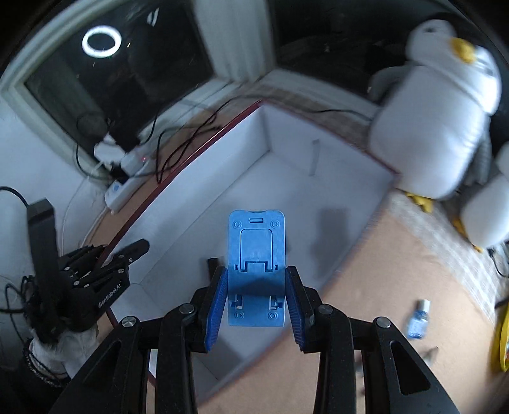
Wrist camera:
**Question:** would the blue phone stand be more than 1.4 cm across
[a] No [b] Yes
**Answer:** b

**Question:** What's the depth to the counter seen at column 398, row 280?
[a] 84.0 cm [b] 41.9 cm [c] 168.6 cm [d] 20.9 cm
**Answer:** d

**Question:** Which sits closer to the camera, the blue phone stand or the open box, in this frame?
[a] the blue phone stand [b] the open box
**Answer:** a

